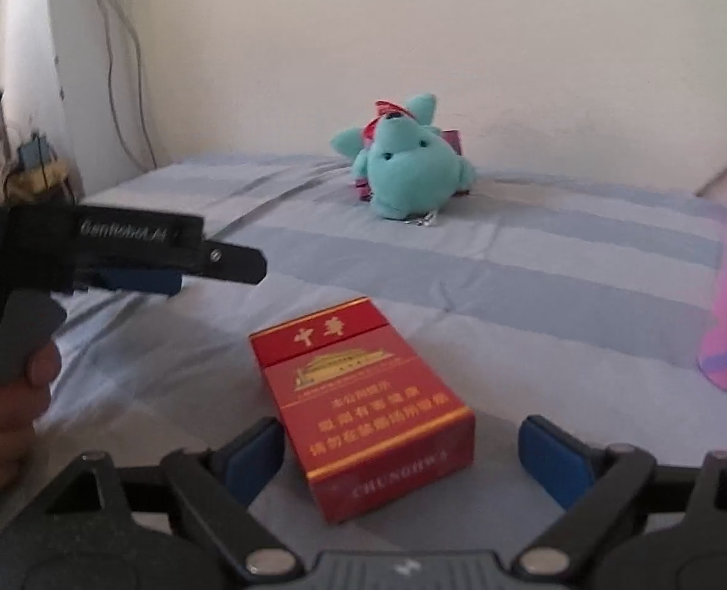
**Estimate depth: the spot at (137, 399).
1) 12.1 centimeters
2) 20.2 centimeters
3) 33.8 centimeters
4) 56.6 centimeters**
2) 20.2 centimeters

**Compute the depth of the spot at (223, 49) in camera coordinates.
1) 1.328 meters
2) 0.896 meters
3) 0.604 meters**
3) 0.604 meters

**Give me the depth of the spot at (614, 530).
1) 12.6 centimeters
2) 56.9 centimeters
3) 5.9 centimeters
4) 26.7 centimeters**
3) 5.9 centimeters

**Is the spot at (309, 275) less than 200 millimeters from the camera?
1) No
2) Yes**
1) No

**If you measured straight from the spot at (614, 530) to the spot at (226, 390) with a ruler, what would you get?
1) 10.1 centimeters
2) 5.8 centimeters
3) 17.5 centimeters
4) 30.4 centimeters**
3) 17.5 centimeters

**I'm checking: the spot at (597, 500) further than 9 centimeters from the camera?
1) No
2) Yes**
1) No

